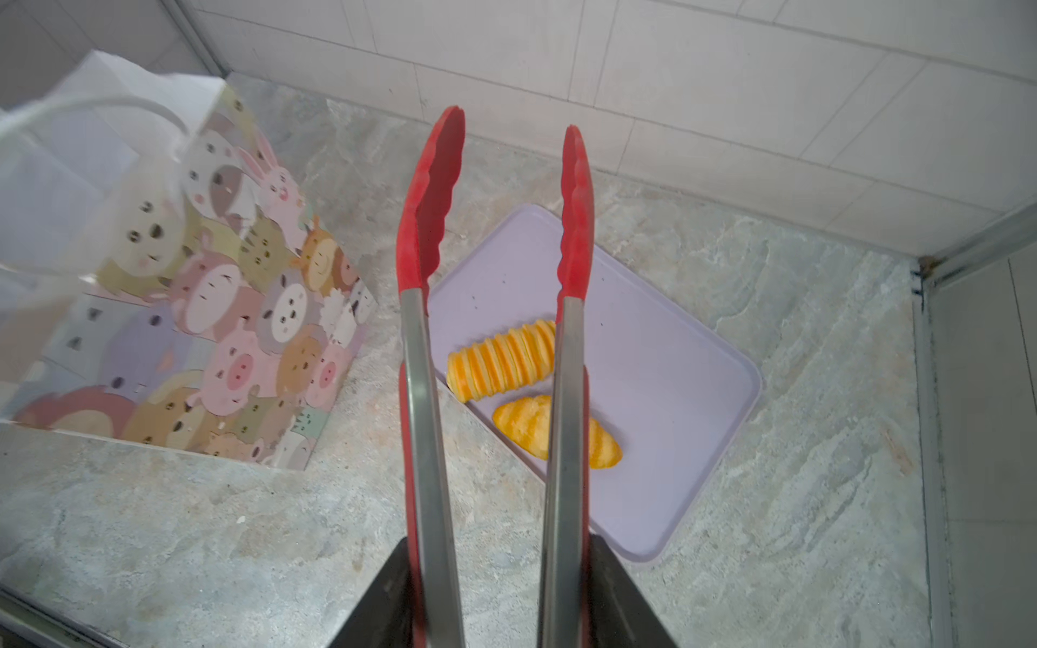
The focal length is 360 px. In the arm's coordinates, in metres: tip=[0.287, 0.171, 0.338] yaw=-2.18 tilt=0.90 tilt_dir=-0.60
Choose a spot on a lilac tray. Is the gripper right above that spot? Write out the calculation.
Lilac tray: pixel (675, 387)
Going straight down, the gripper lands at: (501, 539)
Offset right in the picture ≈ 0.210 m
Offset up in the picture ≈ 0.150 m
Picture right, in the arm's axes = (cos(yaw), sin(yaw)) = (cos(-2.18), sin(-2.18)) = (-0.572, -0.820)
Picture up, in the arm's axes = (-sin(yaw), cos(yaw)) = (0.820, -0.572)
Move = offset right × picture right + offset up × picture up = 0.210 × (-0.572, -0.820) + 0.150 × (0.820, -0.572) = (0.003, -0.258) m
Goal = tip + move = (0.287, 0.171) + (0.003, -0.258) = (0.290, -0.087) m
Length of the move = √(0.003² + (-0.258)²) = 0.258 m
Lined up (within 0.02 m)? 0.258 ≥ 0.02, so no
